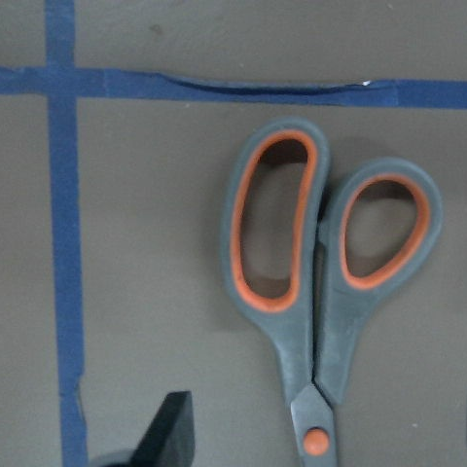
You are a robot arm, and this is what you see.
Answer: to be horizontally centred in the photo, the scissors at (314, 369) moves left.
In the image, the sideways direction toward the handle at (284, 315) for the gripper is left.
